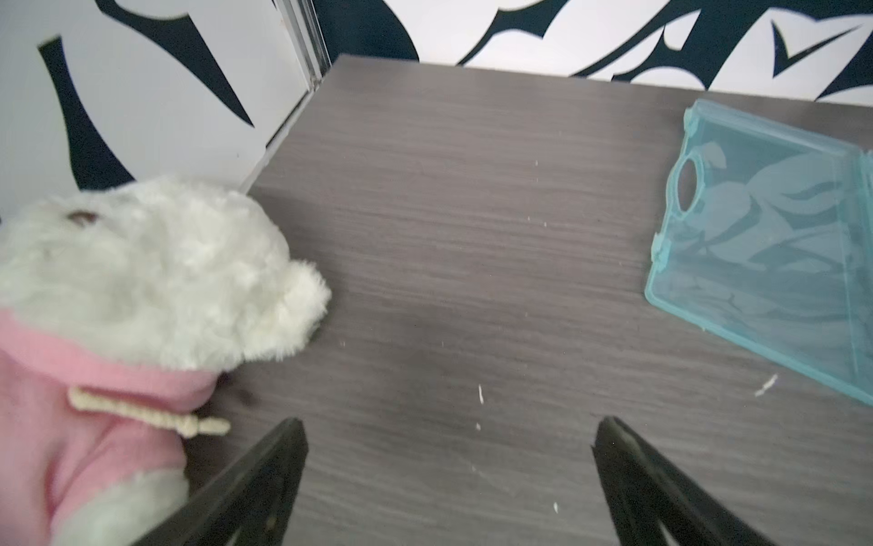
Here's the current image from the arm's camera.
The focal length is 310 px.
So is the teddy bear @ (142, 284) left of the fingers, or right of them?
left

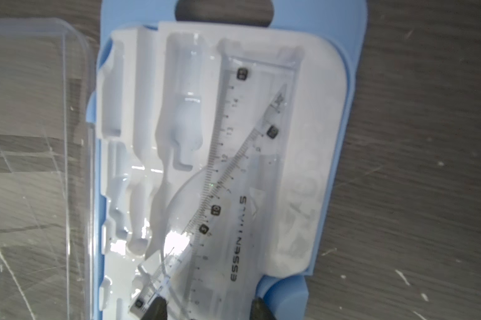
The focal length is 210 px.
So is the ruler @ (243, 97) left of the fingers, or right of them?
right

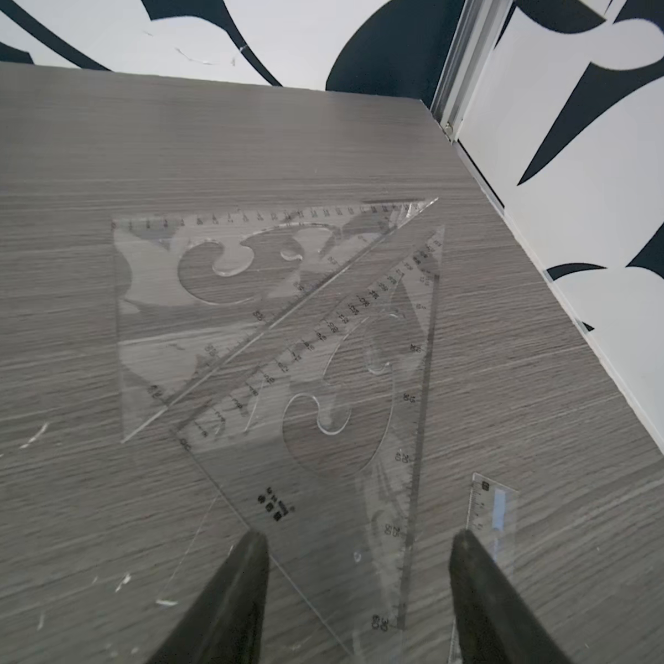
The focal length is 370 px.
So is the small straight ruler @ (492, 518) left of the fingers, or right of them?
right

